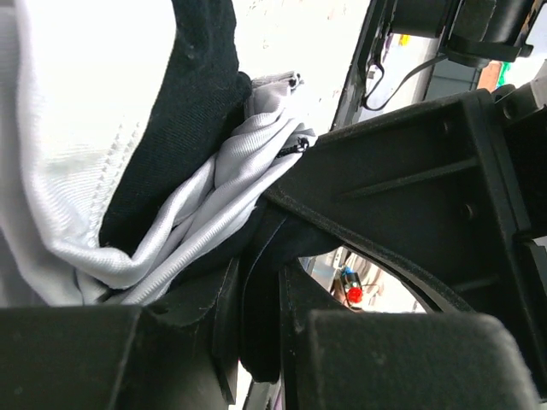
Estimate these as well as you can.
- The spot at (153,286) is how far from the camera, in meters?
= 0.078
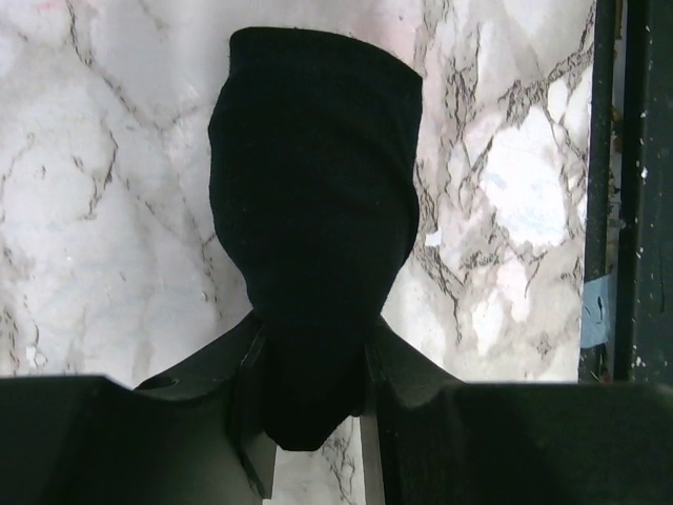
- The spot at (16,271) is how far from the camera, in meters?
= 0.133
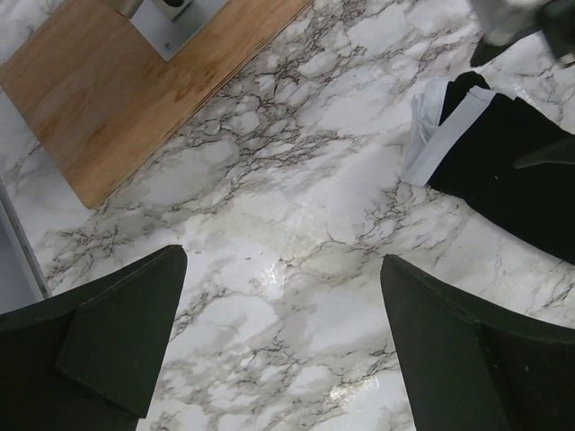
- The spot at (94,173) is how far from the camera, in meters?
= 0.384
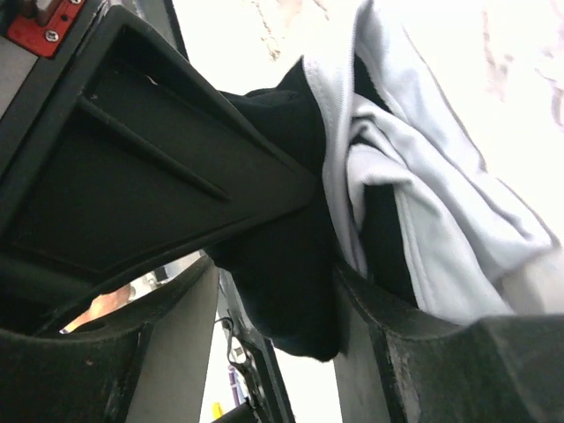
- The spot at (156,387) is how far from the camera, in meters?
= 0.076
